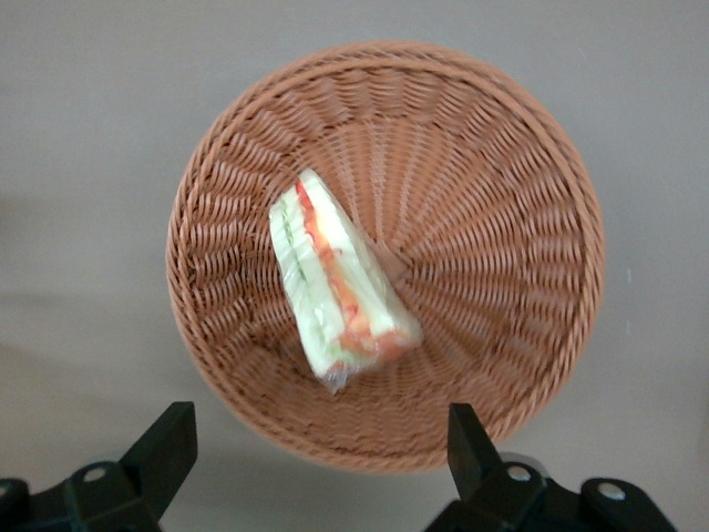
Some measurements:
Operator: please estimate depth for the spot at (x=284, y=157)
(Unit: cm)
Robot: Depth: 31.4 cm.
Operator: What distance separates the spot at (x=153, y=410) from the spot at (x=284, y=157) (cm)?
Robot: About 24.5 cm apart.
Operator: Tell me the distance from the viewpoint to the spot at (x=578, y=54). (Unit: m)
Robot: That's 0.308 m.
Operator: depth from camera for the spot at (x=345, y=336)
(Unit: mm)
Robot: 222 mm, roughly.
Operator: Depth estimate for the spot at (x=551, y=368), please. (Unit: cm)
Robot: Approximately 29.3 cm.
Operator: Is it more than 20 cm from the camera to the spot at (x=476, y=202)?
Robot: yes
